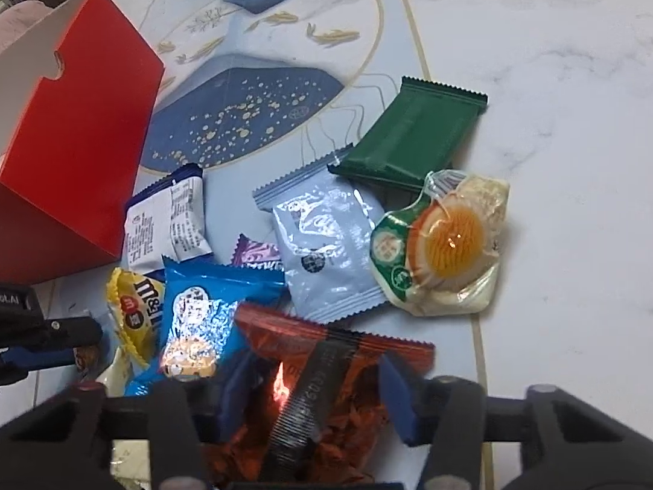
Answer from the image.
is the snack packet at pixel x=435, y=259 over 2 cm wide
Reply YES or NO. YES
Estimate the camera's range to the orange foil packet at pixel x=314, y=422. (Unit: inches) Maybe 4.8 in.
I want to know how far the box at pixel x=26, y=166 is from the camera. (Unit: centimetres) Maybe 21.2 cm.
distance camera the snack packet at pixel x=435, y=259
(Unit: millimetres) Depth: 172 mm.
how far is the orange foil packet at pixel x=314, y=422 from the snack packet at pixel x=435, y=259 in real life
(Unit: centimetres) 8.3 cm
